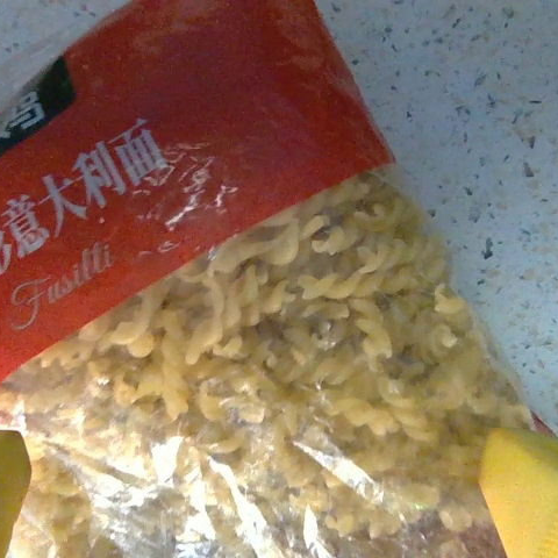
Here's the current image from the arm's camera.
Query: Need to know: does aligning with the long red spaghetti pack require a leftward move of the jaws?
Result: Yep
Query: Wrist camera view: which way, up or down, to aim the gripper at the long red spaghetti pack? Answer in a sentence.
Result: It has to go up to point at the long red spaghetti pack.
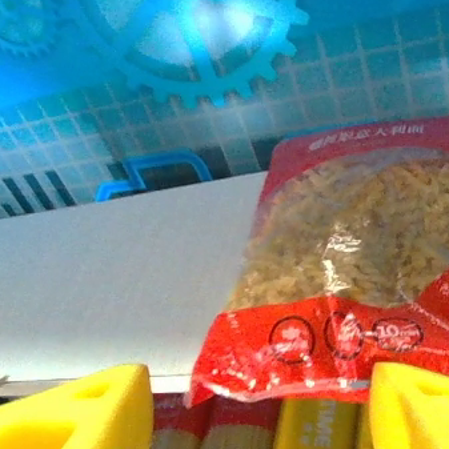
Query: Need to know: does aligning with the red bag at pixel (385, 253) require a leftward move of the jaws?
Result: Nope
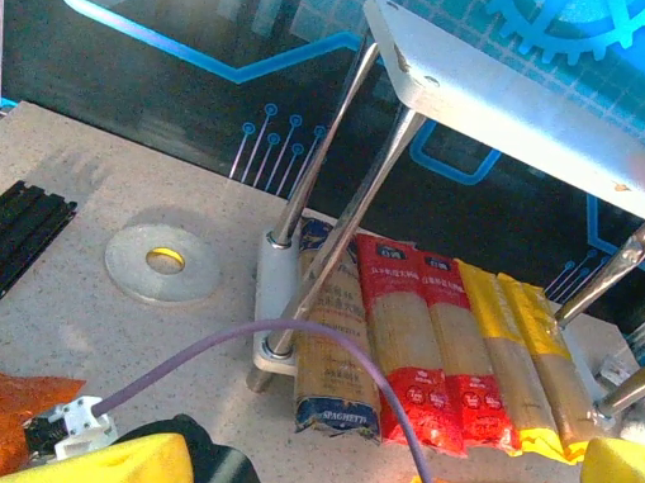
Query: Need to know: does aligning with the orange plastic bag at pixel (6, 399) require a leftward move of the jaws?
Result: Yep
